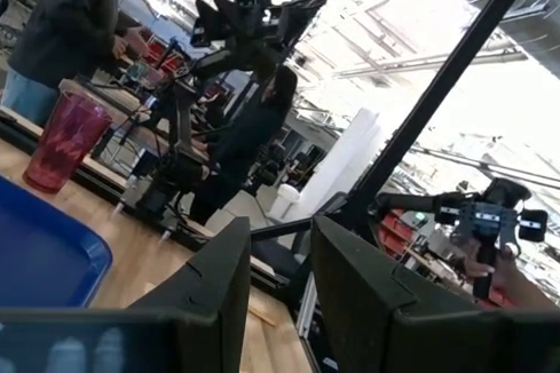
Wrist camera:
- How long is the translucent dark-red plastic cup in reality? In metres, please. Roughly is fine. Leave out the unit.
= 0.17
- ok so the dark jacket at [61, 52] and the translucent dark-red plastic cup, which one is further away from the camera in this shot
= dark jacket
